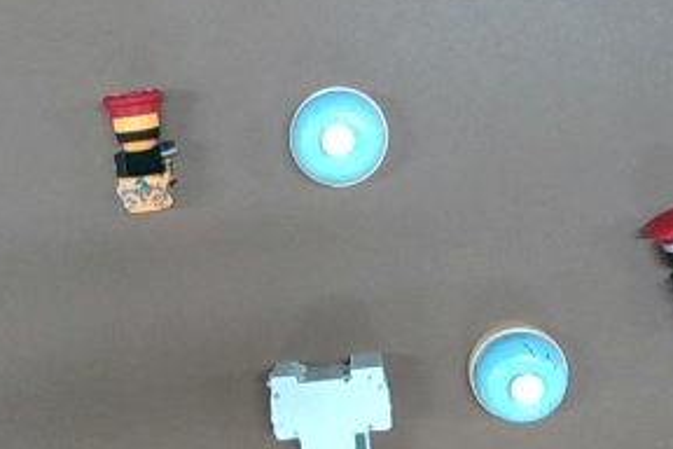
I'm about to grab the glossy blue dome-shaped bell at pixel x=337, y=134. How wide is it? Use cm. Leave out the unit. -> 6.0
Checking: how far is the glossy blue dome-shaped bell at pixel x=337, y=134 from my camera right now? Use cm. Leave out the unit. -> 55.4
